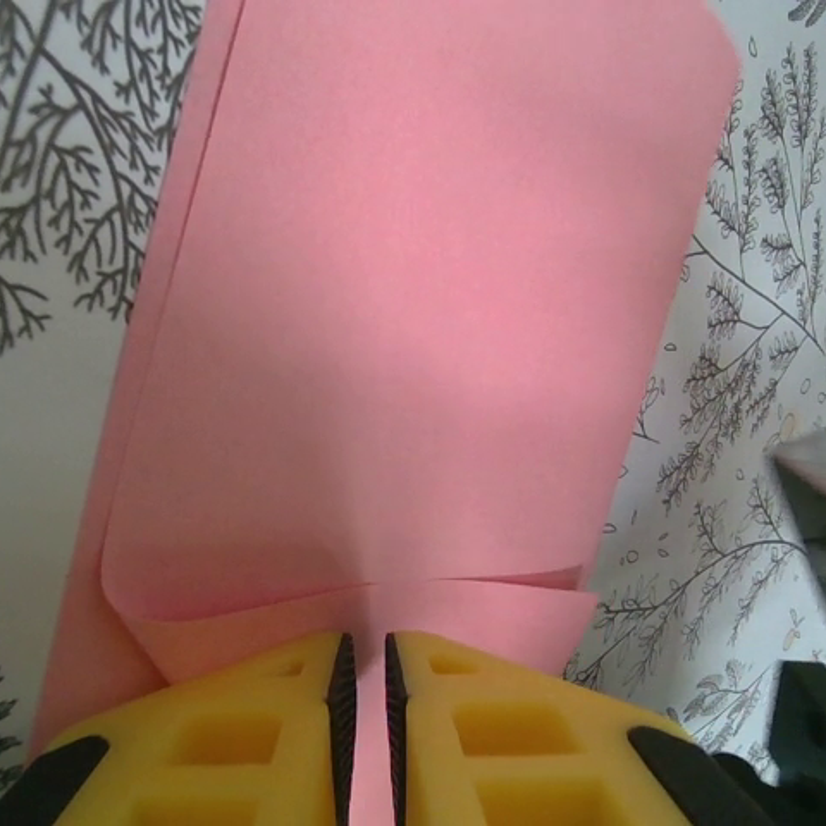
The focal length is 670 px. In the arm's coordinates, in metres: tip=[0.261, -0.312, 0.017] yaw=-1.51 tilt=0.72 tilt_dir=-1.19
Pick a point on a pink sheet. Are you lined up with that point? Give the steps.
Pink sheet: pixel (370, 422)
Going straight down, the gripper lands at: (351, 648)
Gap right in the image ≈ 0.003 m
Gap up in the image ≈ 0.033 m
Image right, in the arm's axes = (cos(yaw), sin(yaw)) = (cos(-1.51), sin(-1.51)) = (0.061, -0.998)
Image up, in the arm's axes = (-sin(yaw), cos(yaw)) = (0.998, 0.061)
Move = gap right · image right + gap up · image up = 0.003 · (0.061, -0.998) + 0.033 · (0.998, 0.061) = (0.033, -0.001) m
Goal = tip + move = (0.261, -0.312) + (0.033, -0.001) = (0.294, -0.313) m
Length of the move = √(0.033² + (-0.001)²) = 0.033 m
Lined up (within 0.02 m)? 0.033 ≥ 0.02, so no
